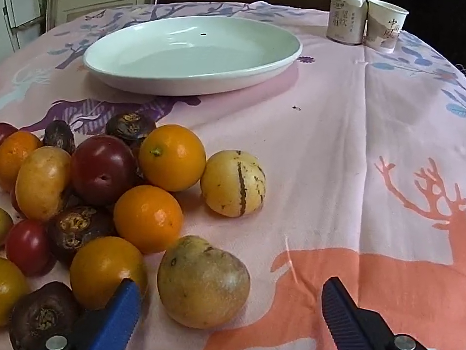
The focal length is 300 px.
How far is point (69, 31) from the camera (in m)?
0.507
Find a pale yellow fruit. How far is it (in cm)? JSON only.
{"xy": [234, 180], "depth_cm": 16.3}
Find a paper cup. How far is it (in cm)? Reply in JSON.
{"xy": [384, 17], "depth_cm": 37.0}
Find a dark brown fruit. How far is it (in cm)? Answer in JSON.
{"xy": [78, 224], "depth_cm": 14.5}
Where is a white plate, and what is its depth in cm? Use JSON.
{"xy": [174, 55], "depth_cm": 34.8}
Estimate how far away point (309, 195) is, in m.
0.188
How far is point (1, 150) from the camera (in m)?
0.168
